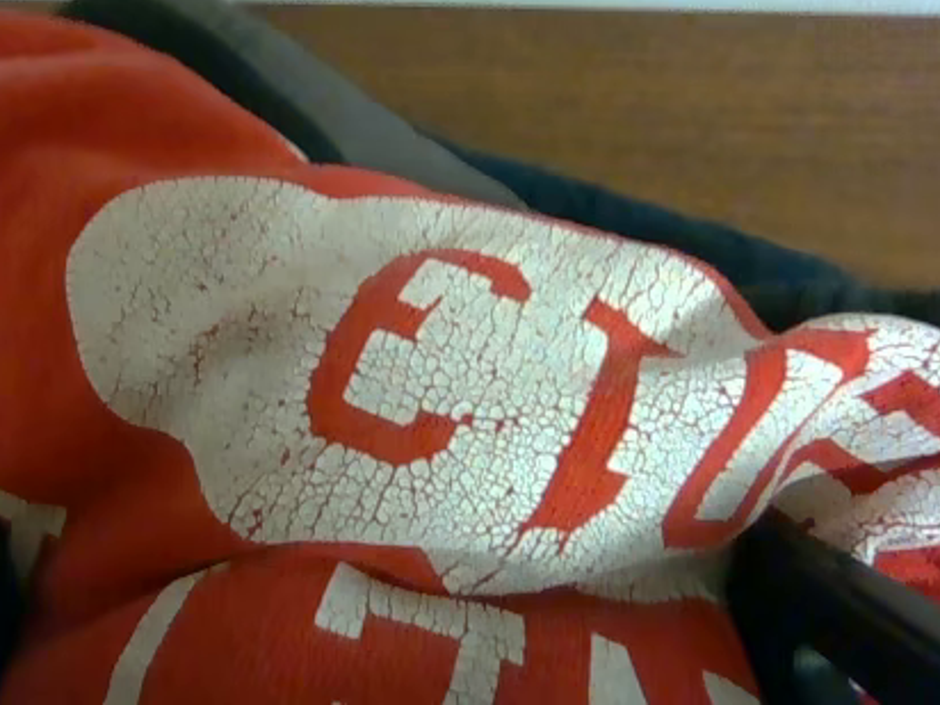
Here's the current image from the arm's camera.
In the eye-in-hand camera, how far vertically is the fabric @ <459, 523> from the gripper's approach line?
2.3 centimeters up
